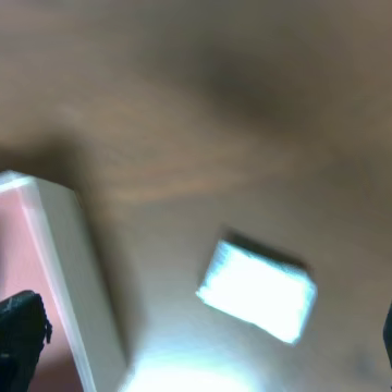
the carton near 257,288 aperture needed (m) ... 0.07
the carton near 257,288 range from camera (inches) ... 13
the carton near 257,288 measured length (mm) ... 107
